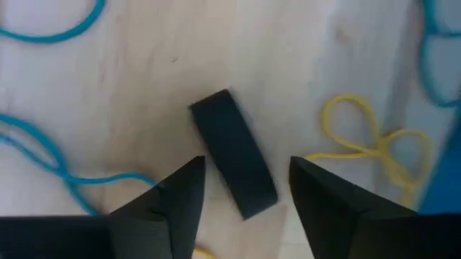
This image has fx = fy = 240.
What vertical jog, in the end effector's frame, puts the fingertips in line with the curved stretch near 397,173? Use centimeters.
down: 0.8 cm

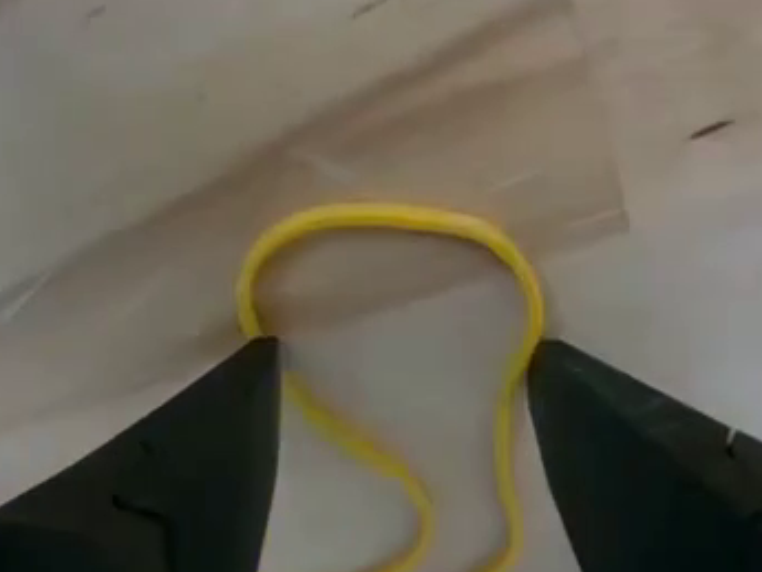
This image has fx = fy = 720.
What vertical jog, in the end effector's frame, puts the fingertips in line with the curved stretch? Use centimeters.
up: 2.4 cm

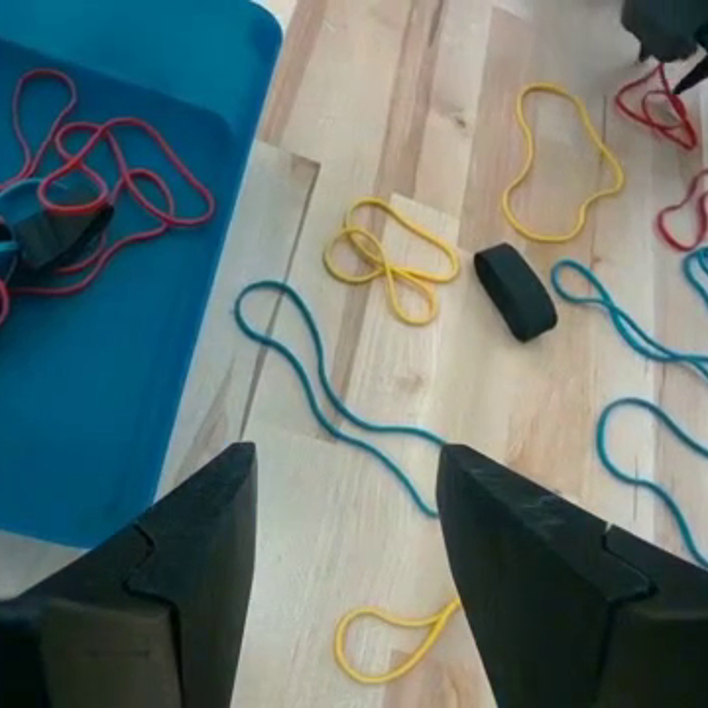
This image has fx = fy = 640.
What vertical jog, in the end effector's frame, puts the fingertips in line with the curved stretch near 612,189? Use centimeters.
up: 1.8 cm

